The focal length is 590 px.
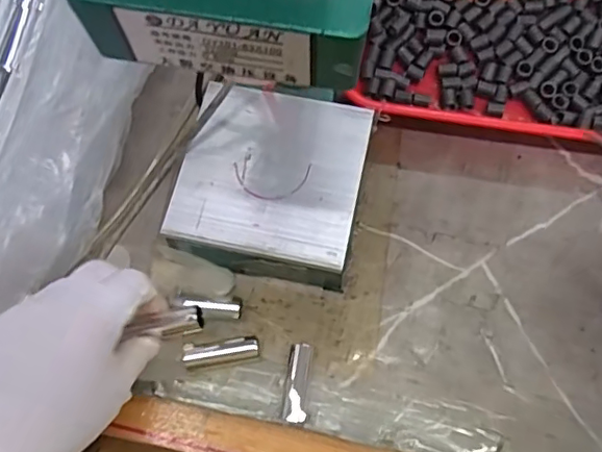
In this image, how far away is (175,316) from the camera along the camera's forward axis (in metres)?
0.38

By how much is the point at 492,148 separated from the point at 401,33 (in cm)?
11.5

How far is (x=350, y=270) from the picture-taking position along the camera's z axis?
0.42m

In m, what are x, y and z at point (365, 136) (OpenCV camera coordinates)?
(0.044, -0.061, 0.403)

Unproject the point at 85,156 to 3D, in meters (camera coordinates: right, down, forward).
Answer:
(-0.136, -0.044, 0.371)

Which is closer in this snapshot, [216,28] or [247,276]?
[216,28]

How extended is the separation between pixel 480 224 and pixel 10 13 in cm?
35.4

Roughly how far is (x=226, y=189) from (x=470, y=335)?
0.642 ft

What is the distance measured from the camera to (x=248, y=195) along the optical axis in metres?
0.39

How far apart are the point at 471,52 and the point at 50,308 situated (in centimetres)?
35.4

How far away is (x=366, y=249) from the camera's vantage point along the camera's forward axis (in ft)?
1.40

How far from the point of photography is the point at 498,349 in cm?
40.3

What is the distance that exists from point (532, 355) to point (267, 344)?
0.18 meters

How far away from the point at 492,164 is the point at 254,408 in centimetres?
25.4

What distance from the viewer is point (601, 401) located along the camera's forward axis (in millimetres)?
393

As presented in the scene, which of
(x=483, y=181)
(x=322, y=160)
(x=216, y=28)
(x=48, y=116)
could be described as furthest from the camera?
(x=483, y=181)

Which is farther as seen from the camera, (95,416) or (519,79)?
(519,79)

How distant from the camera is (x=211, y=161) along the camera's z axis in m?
0.40

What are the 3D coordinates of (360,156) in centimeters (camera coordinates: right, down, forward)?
(4.1, -4.7, 39.8)

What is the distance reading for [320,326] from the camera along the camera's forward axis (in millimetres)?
409

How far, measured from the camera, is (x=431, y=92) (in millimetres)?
464

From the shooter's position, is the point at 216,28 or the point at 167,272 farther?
the point at 167,272

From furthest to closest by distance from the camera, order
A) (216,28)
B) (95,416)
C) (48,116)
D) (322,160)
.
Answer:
1. (322,160)
2. (48,116)
3. (95,416)
4. (216,28)
